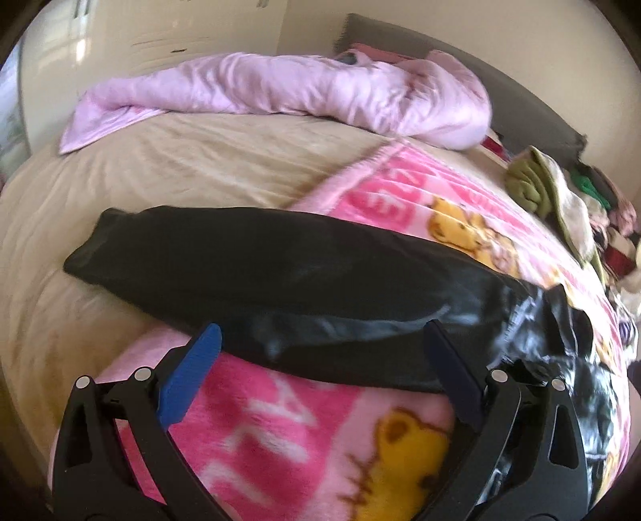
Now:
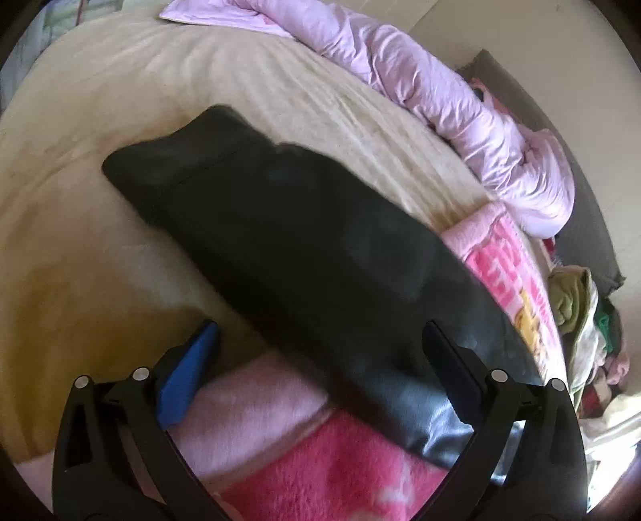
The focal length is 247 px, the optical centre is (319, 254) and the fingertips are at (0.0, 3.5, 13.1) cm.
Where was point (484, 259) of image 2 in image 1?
[357, 197]
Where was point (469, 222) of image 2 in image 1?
[333, 176]
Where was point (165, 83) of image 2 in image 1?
[81, 206]
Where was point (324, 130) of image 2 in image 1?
[184, 182]
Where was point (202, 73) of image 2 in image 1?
[100, 187]
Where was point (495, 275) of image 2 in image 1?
[379, 203]
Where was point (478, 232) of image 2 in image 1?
[346, 179]
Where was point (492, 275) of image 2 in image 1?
[375, 206]
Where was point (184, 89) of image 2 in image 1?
[93, 204]
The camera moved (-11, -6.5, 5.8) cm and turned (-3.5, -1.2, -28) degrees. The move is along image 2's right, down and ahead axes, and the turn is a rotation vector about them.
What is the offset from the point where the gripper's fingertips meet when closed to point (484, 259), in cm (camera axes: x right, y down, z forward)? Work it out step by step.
Match in image 1: (357, 197)
Lens distortion: too large to triangulate
Estimated depth ≈ 25.6 cm
Right of the camera ≈ 20.3 cm
Down from the camera ≈ 0.5 cm
From the fingertips = (right, down, depth) − fingertips = (20.3, 0.5, 25.6) − (0.0, 3.5, 13.1) = (20.3, -3.0, 12.5) cm
Between the fingers? no
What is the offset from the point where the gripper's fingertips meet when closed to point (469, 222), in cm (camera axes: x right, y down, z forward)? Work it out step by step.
Match in image 1: (333, 176)
Lens distortion: too large to triangulate
Estimated depth ≈ 27.1 cm
Right of the camera ≈ 19.1 cm
Down from the camera ≈ -4.1 cm
From the fingertips = (right, down, depth) − fingertips = (19.1, -4.1, 27.1) − (0.0, 3.5, 13.1) = (19.1, -7.6, 14.0) cm
Between the fingers? no
